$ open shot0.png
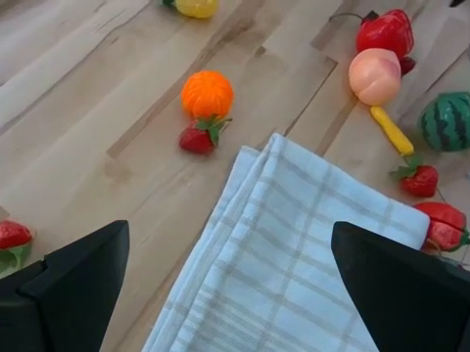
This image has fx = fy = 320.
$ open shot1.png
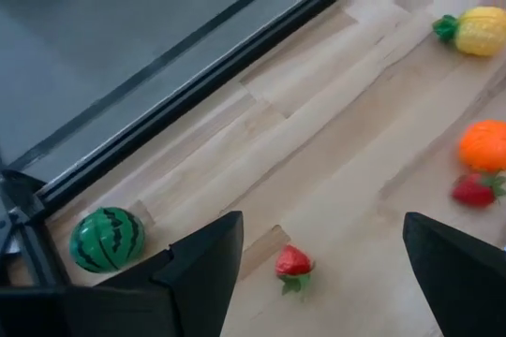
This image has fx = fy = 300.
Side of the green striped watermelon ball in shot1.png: left.
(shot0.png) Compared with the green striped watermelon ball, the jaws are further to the left in the image.
